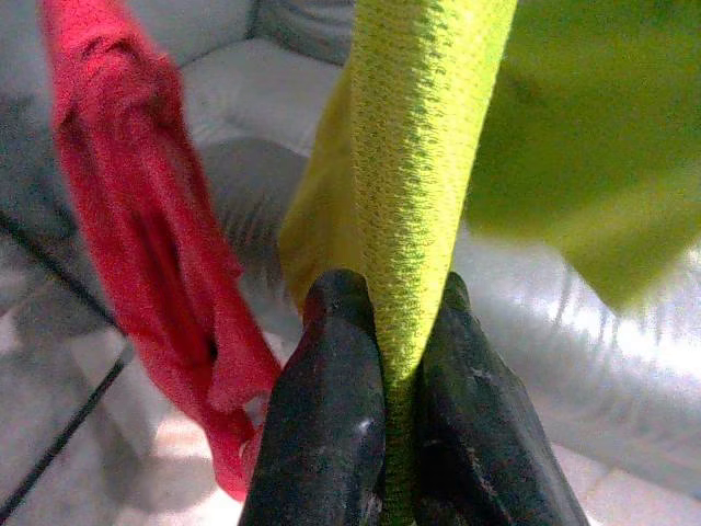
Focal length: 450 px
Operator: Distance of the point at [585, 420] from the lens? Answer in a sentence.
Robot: The camera is separated from the point at [585, 420] by 59.8 cm.
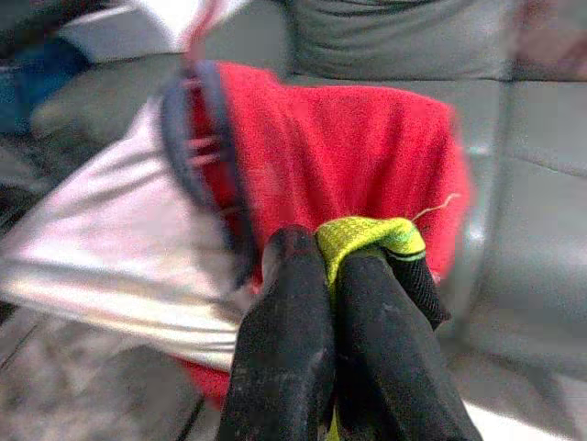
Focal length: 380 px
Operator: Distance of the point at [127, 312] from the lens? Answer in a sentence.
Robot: The camera is separated from the point at [127, 312] by 29.3 cm.
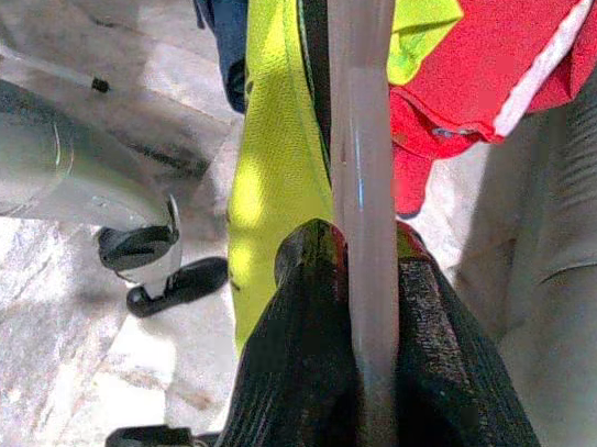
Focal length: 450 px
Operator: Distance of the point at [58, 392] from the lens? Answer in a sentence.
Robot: The camera is separated from the point at [58, 392] by 73.4 cm.
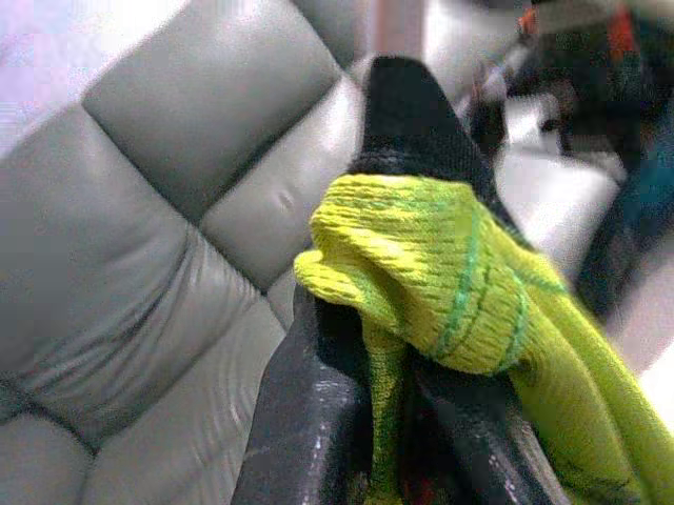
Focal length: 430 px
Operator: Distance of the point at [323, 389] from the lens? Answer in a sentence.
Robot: The camera is separated from the point at [323, 389] by 5.7 cm.
